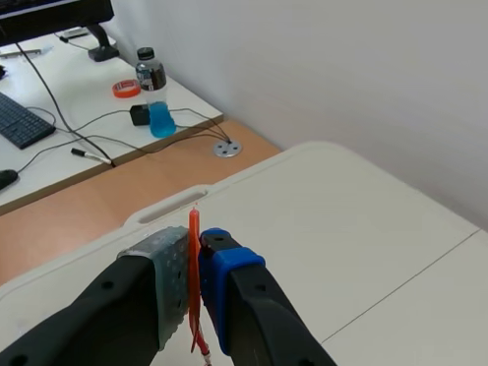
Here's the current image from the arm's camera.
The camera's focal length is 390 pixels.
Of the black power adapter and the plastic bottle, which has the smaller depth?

Should be the plastic bottle.

